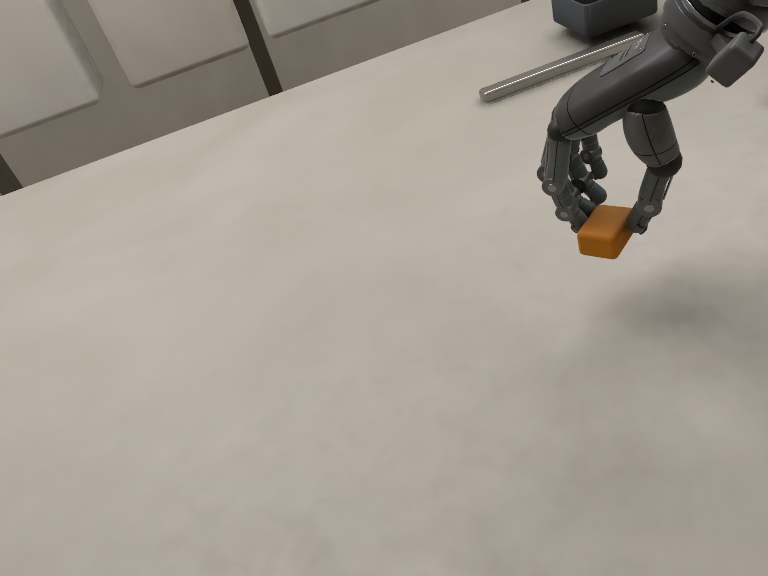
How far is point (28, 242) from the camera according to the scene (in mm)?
1135

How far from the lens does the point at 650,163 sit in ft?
1.759

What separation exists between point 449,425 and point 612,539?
16.8 centimetres

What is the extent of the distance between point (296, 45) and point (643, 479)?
3027mm

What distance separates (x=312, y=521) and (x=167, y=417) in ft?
0.750

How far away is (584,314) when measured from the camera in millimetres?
665

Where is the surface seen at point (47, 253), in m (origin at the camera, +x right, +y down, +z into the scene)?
(-0.534, -0.055, 1.084)

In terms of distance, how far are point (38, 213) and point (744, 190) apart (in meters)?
1.115

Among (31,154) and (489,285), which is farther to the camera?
(31,154)

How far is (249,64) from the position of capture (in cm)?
318.3

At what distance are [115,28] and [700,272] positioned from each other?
139.2cm

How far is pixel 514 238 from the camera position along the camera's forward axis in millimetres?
790

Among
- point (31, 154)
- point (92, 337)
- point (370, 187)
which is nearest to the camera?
point (92, 337)

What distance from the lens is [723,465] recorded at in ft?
1.663

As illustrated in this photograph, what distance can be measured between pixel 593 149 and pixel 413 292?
0.808ft

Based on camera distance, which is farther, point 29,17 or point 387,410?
point 29,17

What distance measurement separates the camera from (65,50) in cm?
154.5

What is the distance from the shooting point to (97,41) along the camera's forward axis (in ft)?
9.726

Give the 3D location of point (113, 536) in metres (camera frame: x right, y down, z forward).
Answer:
(-0.241, 0.221, 0.608)

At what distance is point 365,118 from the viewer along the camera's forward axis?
1160mm

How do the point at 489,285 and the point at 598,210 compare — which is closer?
the point at 598,210

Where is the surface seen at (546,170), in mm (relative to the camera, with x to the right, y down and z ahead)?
(141, -102, 593)

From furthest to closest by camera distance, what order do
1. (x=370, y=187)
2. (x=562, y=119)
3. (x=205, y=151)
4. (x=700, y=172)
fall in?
(x=205, y=151) > (x=370, y=187) > (x=700, y=172) > (x=562, y=119)
